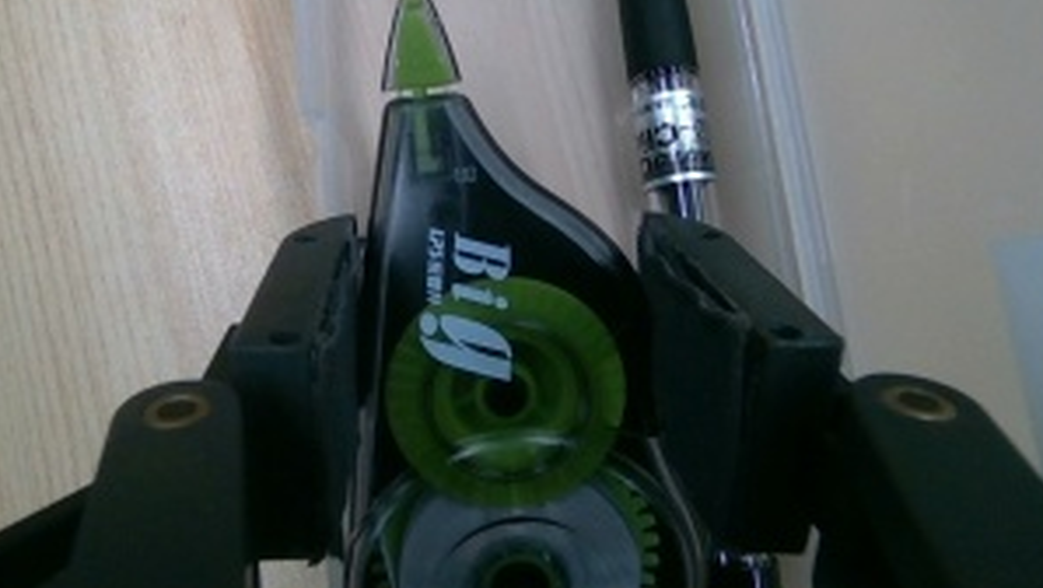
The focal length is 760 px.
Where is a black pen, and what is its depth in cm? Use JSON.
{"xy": [677, 162], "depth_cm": 12.3}
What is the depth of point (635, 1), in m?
0.130
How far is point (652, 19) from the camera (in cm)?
12.8
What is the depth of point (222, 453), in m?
0.060
